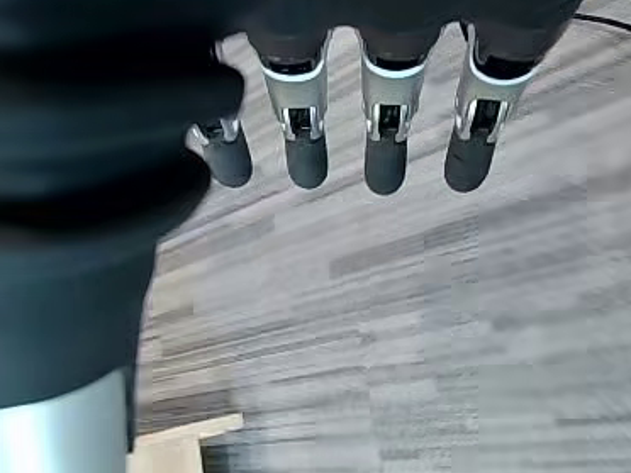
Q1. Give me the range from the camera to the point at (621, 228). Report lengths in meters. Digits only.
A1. 0.561

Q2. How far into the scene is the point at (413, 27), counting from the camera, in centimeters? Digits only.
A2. 9.3

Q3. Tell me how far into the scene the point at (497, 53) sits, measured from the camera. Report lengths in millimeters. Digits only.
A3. 116

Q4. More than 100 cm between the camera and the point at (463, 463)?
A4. No

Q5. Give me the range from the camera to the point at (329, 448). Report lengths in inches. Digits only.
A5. 29.4

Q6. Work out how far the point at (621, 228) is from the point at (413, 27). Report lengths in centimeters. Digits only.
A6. 56.2

